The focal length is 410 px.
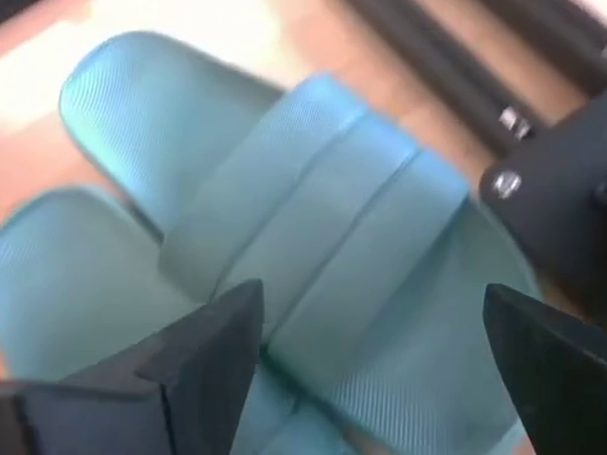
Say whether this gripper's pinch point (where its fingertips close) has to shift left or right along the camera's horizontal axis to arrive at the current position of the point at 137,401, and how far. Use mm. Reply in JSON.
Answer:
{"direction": "left", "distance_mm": 40}

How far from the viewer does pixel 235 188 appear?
5.95 inches

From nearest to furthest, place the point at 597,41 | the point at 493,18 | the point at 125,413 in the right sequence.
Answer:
1. the point at 125,413
2. the point at 597,41
3. the point at 493,18

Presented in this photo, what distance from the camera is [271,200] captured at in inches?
5.80

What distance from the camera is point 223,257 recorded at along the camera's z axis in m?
0.15

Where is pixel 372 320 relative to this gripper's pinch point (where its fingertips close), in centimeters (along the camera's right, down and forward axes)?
(0.4, 1.3, 3.0)

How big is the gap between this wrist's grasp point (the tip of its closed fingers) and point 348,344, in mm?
34

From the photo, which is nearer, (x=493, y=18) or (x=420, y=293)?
(x=420, y=293)

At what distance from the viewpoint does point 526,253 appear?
0.500ft

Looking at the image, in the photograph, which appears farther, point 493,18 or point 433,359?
point 493,18

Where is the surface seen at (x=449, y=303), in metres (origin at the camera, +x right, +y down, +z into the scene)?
(0.054, 0.028, 0.147)

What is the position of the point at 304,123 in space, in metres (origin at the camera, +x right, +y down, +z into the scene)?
(0.001, -0.039, 0.153)

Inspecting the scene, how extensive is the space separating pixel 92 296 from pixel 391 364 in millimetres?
128

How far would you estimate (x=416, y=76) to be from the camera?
215 millimetres

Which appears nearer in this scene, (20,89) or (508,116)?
(508,116)

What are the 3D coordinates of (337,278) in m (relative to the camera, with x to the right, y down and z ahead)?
(0.011, 0.017, 0.136)

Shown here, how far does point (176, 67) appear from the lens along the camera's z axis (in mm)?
225

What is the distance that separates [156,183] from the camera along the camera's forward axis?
0.658ft

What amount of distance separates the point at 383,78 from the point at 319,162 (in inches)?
3.92

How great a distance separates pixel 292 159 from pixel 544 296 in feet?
0.38

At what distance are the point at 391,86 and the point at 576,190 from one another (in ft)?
0.35

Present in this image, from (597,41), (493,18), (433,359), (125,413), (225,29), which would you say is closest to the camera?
(125,413)

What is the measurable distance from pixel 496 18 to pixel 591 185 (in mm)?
114

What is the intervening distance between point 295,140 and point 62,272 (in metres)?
0.12

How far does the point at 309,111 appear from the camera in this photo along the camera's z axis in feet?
0.51

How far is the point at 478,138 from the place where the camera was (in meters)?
0.19

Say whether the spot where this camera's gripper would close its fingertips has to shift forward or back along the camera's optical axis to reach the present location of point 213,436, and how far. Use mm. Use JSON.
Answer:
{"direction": "back", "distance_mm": 34}
